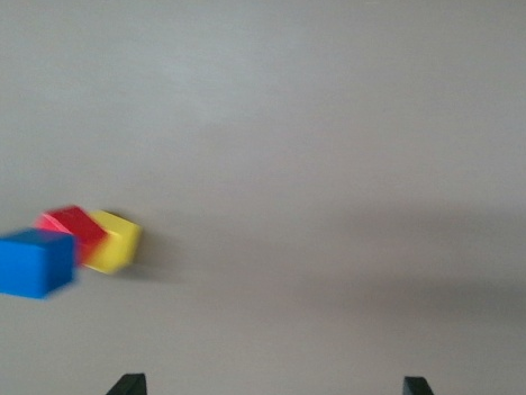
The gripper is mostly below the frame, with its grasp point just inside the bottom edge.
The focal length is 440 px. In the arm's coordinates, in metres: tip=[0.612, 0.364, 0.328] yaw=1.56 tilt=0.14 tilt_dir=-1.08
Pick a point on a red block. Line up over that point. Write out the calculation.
Red block: pixel (72, 221)
Spot straight below the gripper: (331, 229)
Error right in the image ≈ -0.252 m
Error up in the image ≈ 0.021 m
Image right, in the arm's axes = (cos(yaw), sin(yaw)) = (cos(1.56), sin(1.56)) = (0.011, 1.000)
Image up, in the arm's axes = (-sin(yaw), cos(yaw)) = (-1.000, 0.011)
Move = error right * image right + error up * image up = -0.252 * (0.011, 1.000) + 0.021 * (-1.000, 0.011) = (-0.024, -0.252) m
New position = tip + move = (0.612, 0.364) + (-0.024, -0.252) = (0.588, 0.112) m
Length of the move = sqrt((-0.024)^2 + (-0.252)^2) = 0.253 m
Lined up already (within 0.02 m)? 0.253 >= 0.02, so no
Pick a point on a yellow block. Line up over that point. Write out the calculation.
Yellow block: pixel (115, 252)
Spot straight below the gripper: (331, 229)
Error right in the image ≈ -0.232 m
Error up in the image ≈ -0.020 m
Image right, in the arm's axes = (cos(yaw), sin(yaw)) = (cos(1.56), sin(1.56)) = (0.011, 1.000)
Image up, in the arm's axes = (-sin(yaw), cos(yaw)) = (-1.000, 0.011)
Move = error right * image right + error up * image up = -0.232 * (0.011, 1.000) + (-0.020) * (-1.000, 0.011) = (0.017, -0.232) m
New position = tip + move = (0.612, 0.364) + (0.017, -0.232) = (0.629, 0.132) m
Length of the move = sqrt(0.017^2 + (-0.232)^2) = 0.233 m
Lined up already (within 0.02 m)? 0.233 >= 0.02, so no
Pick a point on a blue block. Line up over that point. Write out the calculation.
Blue block: pixel (32, 261)
Spot straight below the gripper: (331, 229)
Error right in the image ≈ -0.242 m
Error up in the image ≈ -0.002 m
Image right, in the arm's axes = (cos(yaw), sin(yaw)) = (cos(1.56), sin(1.56)) = (0.011, 1.000)
Image up, in the arm's axes = (-sin(yaw), cos(yaw)) = (-1.000, 0.011)
Move = error right * image right + error up * image up = -0.242 * (0.011, 1.000) + (-0.002) * (-1.000, 0.011) = (-0.001, -0.242) m
New position = tip + move = (0.612, 0.364) + (-0.001, -0.242) = (0.611, 0.122) m
Length of the move = sqrt((-0.001)^2 + (-0.242)^2) = 0.242 m
Lined up already (within 0.02 m)? 0.242 >= 0.02, so no
